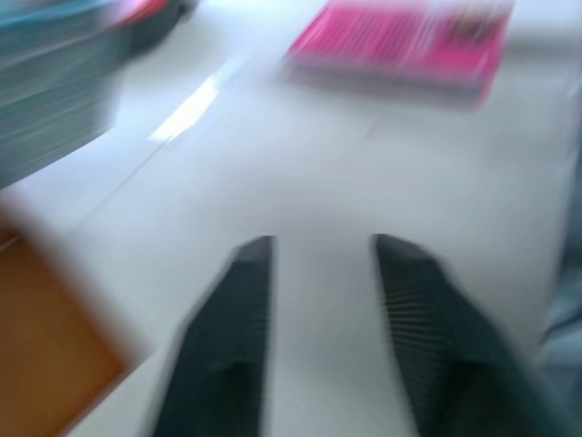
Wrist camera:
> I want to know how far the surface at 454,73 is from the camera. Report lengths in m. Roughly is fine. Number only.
0.36
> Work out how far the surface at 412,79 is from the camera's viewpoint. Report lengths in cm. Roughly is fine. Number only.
38
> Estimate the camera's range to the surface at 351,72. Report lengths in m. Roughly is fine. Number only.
0.41
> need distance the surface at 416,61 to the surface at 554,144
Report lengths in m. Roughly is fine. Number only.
0.16
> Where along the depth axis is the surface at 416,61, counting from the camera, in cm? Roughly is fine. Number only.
38
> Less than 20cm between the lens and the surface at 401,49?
no
